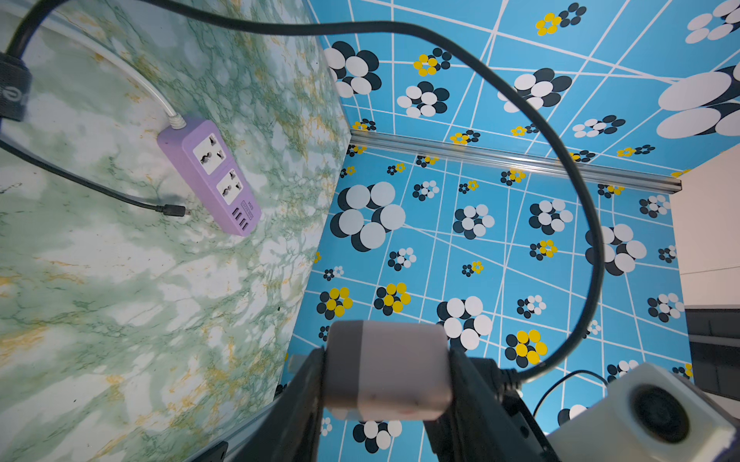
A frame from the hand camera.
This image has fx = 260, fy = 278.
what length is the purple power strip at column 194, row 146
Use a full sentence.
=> Taking its longest dimension, the purple power strip at column 194, row 146 measures about 0.154 m.
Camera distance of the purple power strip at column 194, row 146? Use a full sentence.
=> From the lens, the purple power strip at column 194, row 146 is about 0.275 m away.
